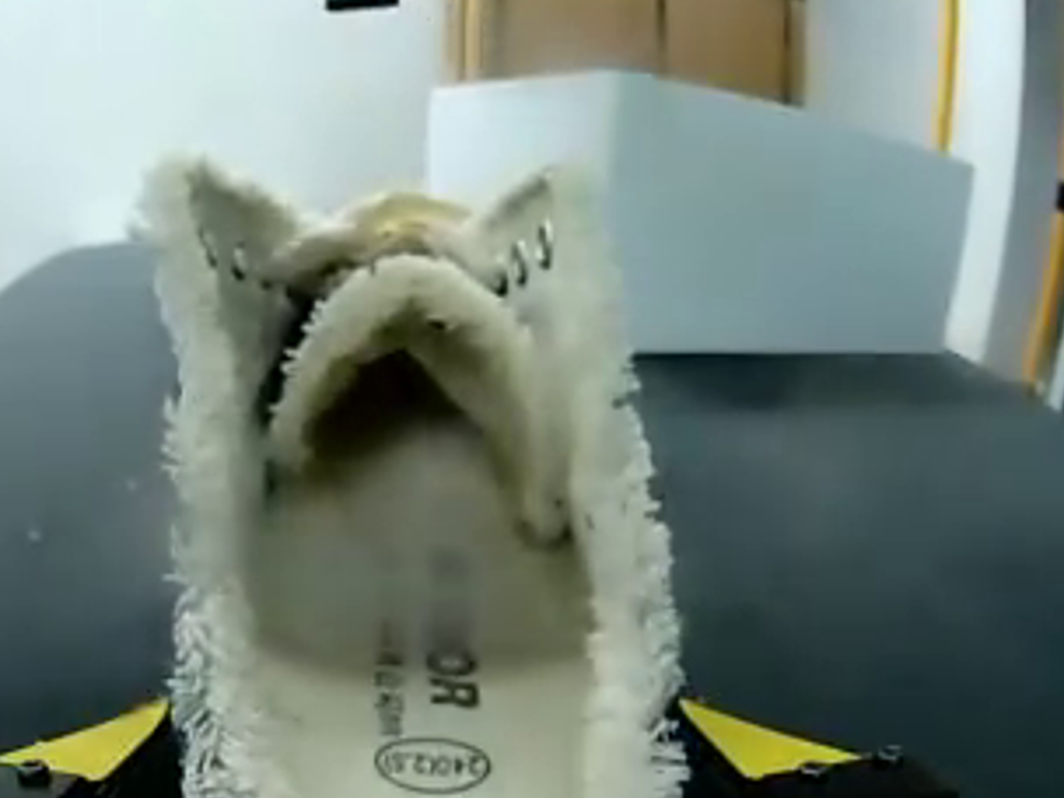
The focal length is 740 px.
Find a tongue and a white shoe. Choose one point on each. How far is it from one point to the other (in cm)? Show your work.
Tongue: pixel (421, 309), depth: about 13.1 cm
White shoe: pixel (421, 684), depth: about 11.9 cm
Difference in the image plane: about 6.4 cm
Depth difference = 13.1 - 11.9 = 1.2 cm
Straight-line distance = sqrt(difference in the image plane^2 + depth difference^2) = sqrt(6.4^2 + 1.2^2) = 6.5 cm
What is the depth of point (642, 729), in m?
0.085
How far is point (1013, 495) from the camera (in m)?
0.242
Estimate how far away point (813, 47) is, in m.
1.386
